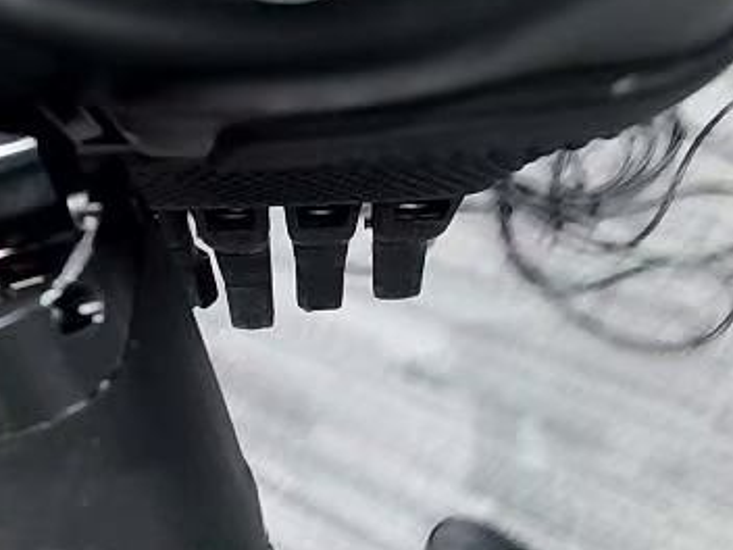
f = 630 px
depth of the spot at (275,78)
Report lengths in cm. 5.9 cm
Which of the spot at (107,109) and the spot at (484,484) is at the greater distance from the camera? the spot at (484,484)
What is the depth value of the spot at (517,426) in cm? 62.1 cm
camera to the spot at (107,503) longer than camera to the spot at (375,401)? nope
